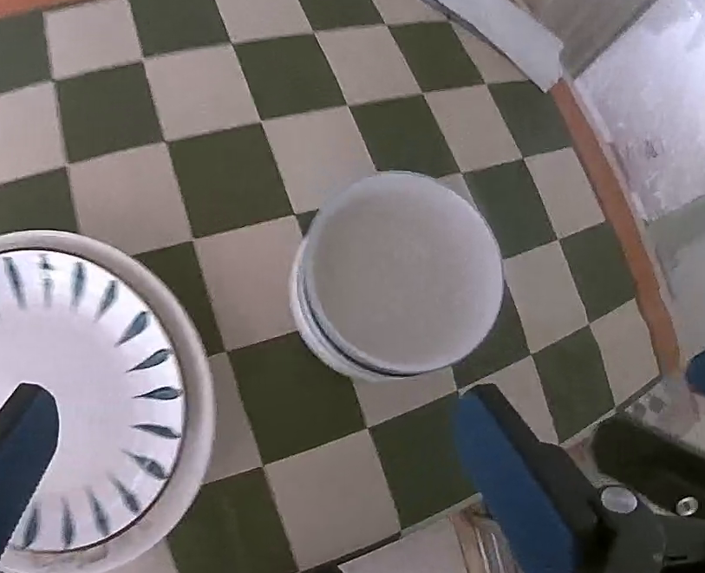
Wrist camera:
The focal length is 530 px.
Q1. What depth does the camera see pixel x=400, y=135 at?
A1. 0.426 meters

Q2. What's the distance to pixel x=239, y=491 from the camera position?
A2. 0.323 meters

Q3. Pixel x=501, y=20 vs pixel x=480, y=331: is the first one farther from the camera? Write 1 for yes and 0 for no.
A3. 1

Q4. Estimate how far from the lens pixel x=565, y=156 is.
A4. 0.482 meters

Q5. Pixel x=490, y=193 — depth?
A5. 0.440 meters

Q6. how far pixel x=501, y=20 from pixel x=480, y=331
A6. 0.370 meters

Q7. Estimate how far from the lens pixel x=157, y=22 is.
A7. 0.387 meters

